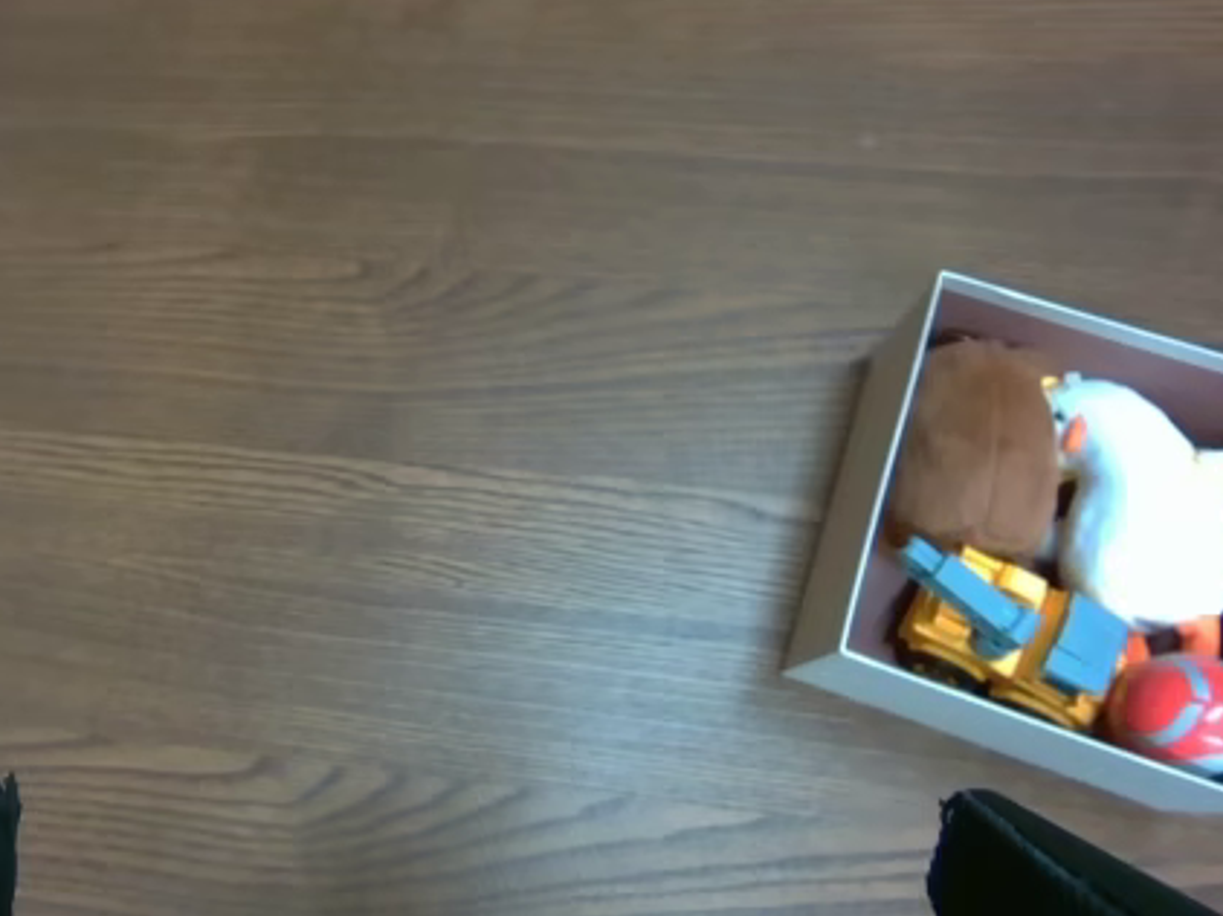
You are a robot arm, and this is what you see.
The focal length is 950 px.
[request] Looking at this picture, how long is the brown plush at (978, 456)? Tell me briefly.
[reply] Approximately 97 millimetres.
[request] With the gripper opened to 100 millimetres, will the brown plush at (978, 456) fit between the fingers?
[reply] Yep.
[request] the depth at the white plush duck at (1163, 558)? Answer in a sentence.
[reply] I'd say 425 millimetres.
